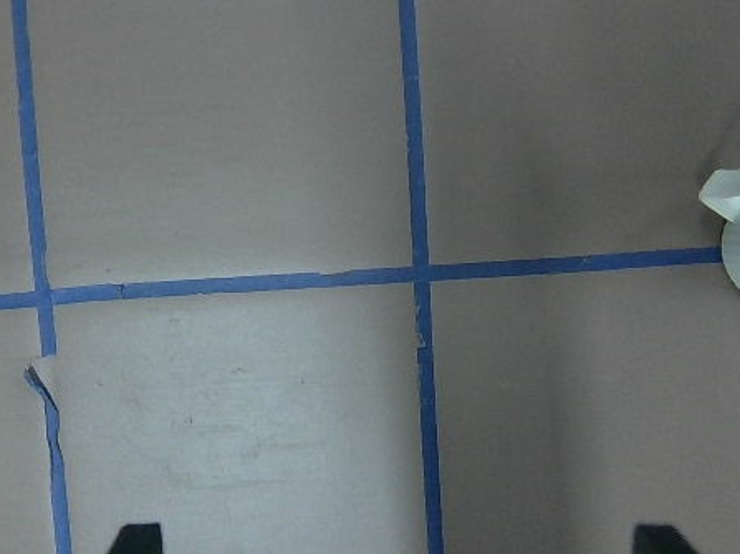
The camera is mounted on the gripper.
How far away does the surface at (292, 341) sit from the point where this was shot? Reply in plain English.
About 19.1 inches from the camera.

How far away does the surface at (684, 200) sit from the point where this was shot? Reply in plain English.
About 18.9 inches from the camera.

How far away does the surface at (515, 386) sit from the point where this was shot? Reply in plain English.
About 19.2 inches from the camera.

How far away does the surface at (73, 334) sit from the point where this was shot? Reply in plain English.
About 19.0 inches from the camera.

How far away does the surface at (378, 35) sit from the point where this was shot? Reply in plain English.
About 18.5 inches from the camera.

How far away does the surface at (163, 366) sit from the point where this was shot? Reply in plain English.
About 19.1 inches from the camera.

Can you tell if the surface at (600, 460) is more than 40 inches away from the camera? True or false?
false

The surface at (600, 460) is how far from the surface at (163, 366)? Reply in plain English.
Roughly 11.2 inches in a straight line.

